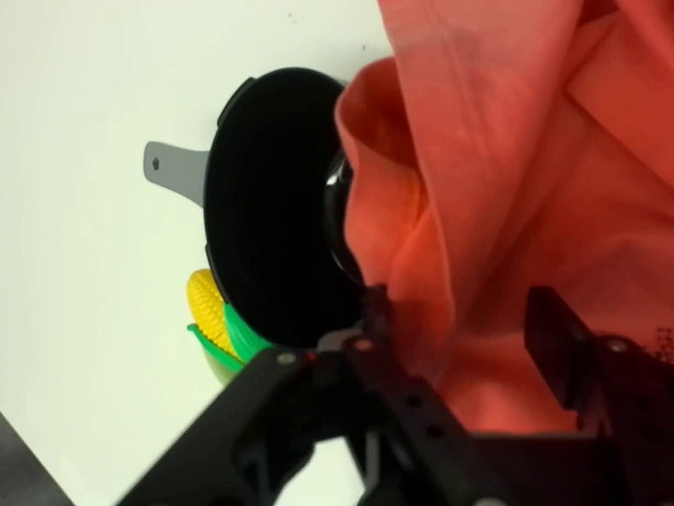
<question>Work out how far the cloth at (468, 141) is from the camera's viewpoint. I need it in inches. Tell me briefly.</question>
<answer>It's 6.1 in away.</answer>
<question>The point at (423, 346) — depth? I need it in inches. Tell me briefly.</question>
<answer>Somewhere near 6.2 in.</answer>
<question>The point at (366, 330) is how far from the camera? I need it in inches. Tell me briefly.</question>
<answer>Roughly 5.4 in from the viewpoint.</answer>
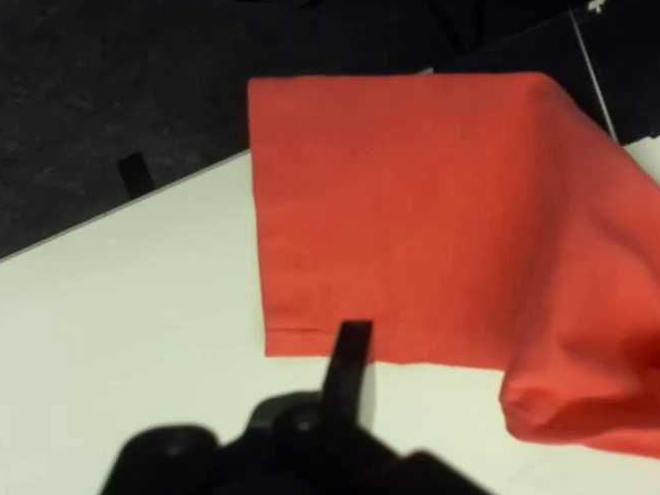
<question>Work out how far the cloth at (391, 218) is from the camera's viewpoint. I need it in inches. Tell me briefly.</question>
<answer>It's 10.7 in away.</answer>
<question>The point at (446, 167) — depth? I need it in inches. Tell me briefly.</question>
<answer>Somewhere near 10.2 in.</answer>
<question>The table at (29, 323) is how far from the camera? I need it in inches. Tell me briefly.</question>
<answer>Roughly 13.5 in from the viewpoint.</answer>
